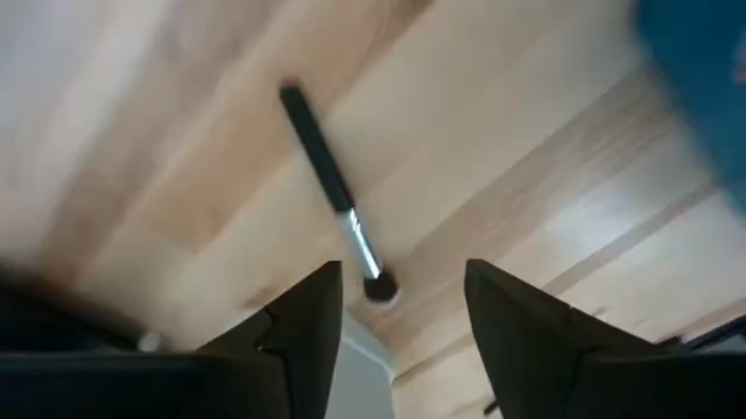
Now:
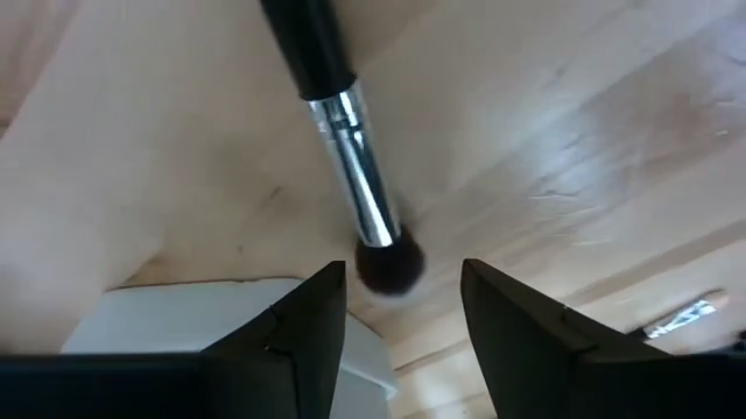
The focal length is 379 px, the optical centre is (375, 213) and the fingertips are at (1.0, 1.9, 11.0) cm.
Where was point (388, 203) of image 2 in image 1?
[376, 254]
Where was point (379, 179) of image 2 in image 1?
[370, 243]
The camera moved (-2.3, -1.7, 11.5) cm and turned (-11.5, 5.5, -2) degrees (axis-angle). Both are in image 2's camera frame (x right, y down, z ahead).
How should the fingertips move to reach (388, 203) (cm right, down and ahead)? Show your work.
Same point in image 1: (376, 254)
Lens distortion: small
Without the rotation = (376, 254) rotated by (11.5, -5.5, 2) degrees = (339, 177)
Parallax in x = 339 − 388 = -49 px
Pixels from centre = 339 − 375 = -36 px
Depth = (focal length × move right − pixels from centre × move ahead) / parallax = (379 × (-2.3) − (-36) × 11.5) / (-49) = (-871.7 − (-414)) / (-49) = -457.7 / (-49) = 9.3 cm
Right of the camera = (x − centre x) × depth / focal length = (388 − 375) × 9.3 / 379 = 0.3 cm
Down from the camera = (y − centre y) × depth / focal length = (203 − 213) × 9.3 / 379 = -0.2 cm
From the fingertips = (right, down, depth) − fingertips = (0.3, -0.2, 9.3) − (1.0, 1.9, 11.0) = (-0.7, -2.1, -1.7) cm
If I closed now, would that point be between the fingertips? no
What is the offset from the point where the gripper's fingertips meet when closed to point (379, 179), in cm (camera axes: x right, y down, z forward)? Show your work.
Same point in image 1: (370, 243)
Lens distortion: small
Without the rotation = (370, 243) rotated by (11.5, -5.5, 2) degrees = (334, 166)
Parallax in x = 334 − 379 = -45 px
Pixels from centre = 334 − 375 = -41 px
Depth = (focal length × move right − pixels from centre × move ahead) / parallax = (379 × (-2.3) − (-41) × 11.5) / (-45) = (-871.7 − (-471.5)) / (-45) = -400.2 / (-45) = 8.9 cm
Right of the camera = (x − centre x) × depth / focal length = (379 − 375) × 8.9 / 379 = 0.1 cm
Down from the camera = (y − centre y) × depth / focal length = (179 − 213) × 8.9 / 379 = -0.8 cm
From the fingertips = (right, down, depth) − fingertips = (0.1, -0.8, 8.9) − (1.0, 1.9, 11.0) = (-0.9, -2.7, -2.1) cm
If I closed now, would that point be between the fingertips? no
